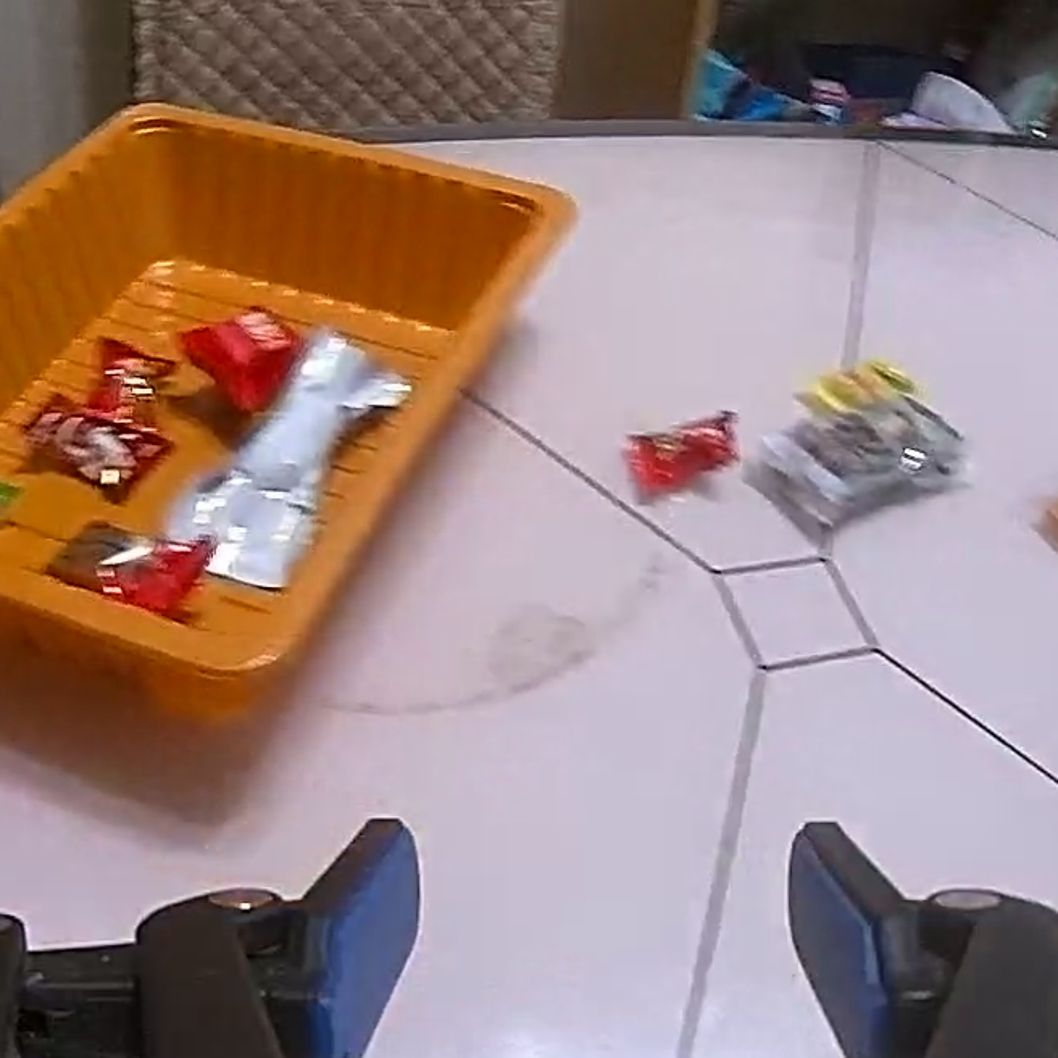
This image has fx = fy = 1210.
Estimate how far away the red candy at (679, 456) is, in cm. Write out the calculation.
True span ≈ 4.3 cm
Opposite edges: (627, 470), (737, 442)
Apparent span = sqrt((737 - 627)^2 + (470 - 442)^2) = 114 px
Distance from the camera = focal length * true span / apparent span = 1210 * 4.3 / 114 = 45.6 cm
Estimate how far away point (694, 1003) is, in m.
0.32
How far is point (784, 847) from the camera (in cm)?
35.4
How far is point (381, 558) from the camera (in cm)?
41.4
